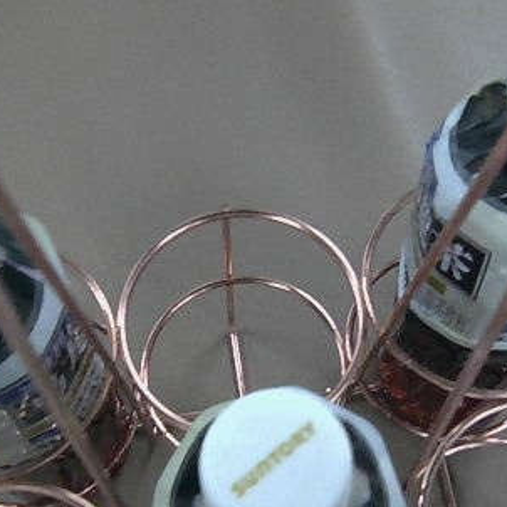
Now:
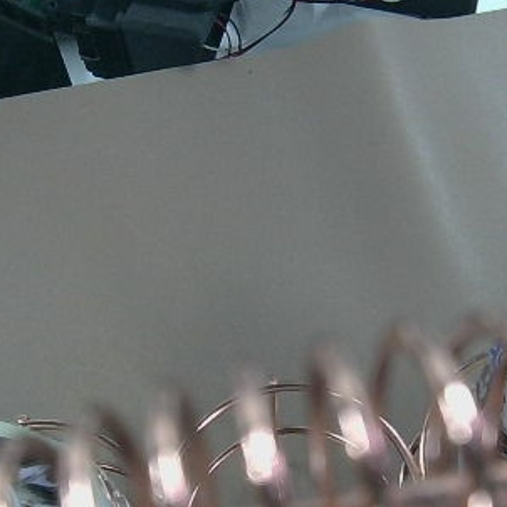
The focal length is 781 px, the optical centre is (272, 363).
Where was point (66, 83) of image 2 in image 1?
out of view
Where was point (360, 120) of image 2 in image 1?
[317, 13]
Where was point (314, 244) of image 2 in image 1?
[271, 128]
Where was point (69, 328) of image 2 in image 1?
[29, 202]
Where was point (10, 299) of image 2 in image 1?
out of view
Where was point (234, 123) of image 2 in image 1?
[194, 14]
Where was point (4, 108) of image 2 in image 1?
out of view
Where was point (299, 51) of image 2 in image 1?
out of view
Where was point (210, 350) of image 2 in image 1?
[168, 224]
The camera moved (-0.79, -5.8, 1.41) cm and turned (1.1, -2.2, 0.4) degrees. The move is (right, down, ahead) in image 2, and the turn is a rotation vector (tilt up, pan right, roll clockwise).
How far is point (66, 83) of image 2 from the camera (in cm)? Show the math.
Match in image 1: out of view, so can't triangulate
Depth ≈ 50.0 cm
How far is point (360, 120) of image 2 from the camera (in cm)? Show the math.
Match in image 1: (317, 13)
Lens distortion: small
With the camera's turn undone = (317, 13) rotated by (-1.1, 2.2, -0.4) degrees = (344, 29)
Parallax in y = 29 - 120 = -91 px
Pixels from centre = 29 - 363 = -334 px
Depth = (focal length · move down - pixels from centre · move ahead) / parallax = (781 · (-5.8) - (-334) · 1.41) / (-91) = (-4529.8 - (-470.94)) / (-91) = -4058.86 / (-91) = 44.6 cm
